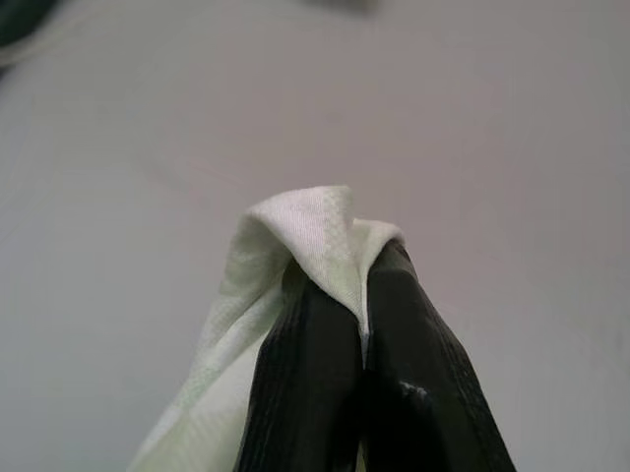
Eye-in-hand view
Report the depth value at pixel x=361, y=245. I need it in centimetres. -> 7.7 centimetres, roughly.
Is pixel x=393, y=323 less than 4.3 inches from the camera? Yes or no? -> Yes
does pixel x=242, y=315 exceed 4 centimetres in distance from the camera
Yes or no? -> Yes
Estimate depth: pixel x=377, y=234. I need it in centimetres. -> Around 8.0 centimetres.
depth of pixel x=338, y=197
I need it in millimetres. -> Maybe 83 millimetres.
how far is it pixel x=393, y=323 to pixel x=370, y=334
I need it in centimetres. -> ~0.4 centimetres
